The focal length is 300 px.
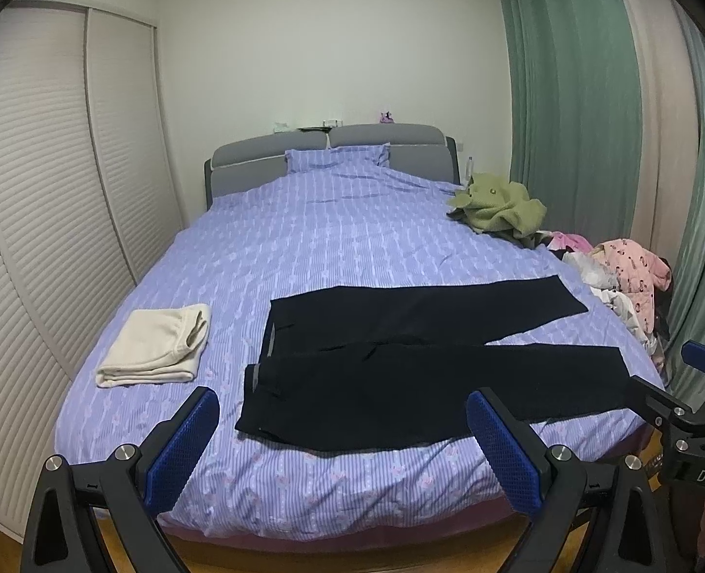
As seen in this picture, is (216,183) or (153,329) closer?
(153,329)

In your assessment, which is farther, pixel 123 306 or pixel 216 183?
pixel 216 183

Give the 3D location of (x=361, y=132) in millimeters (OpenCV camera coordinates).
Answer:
(70, -1104, 1959)

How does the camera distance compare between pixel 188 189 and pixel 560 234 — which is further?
pixel 188 189

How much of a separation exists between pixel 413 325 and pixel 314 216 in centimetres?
82.6

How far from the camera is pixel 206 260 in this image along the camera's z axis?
105.2 cm

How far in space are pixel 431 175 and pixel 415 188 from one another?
372mm

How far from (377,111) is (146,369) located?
2.244m

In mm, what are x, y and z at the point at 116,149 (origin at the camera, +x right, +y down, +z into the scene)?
(-1492, -911, 1327)

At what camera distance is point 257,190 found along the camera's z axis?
5.681 feet

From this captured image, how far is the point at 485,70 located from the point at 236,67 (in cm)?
197.9

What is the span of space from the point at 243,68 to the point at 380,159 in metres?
1.337

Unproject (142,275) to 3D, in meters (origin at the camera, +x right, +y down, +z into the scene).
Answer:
(-1.445, -0.097, 1.701)

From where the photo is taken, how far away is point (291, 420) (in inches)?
18.67

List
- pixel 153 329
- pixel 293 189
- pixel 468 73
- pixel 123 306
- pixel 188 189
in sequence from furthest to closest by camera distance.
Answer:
pixel 188 189 → pixel 468 73 → pixel 293 189 → pixel 123 306 → pixel 153 329

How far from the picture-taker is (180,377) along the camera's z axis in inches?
22.80

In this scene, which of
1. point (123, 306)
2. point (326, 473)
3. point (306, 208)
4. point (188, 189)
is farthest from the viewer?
point (188, 189)

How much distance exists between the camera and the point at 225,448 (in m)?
0.450

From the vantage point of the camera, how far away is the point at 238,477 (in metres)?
0.407

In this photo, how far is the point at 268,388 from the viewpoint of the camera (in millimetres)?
516

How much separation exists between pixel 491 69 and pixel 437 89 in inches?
21.80

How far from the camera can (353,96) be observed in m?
1.976

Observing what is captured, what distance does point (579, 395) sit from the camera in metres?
0.475
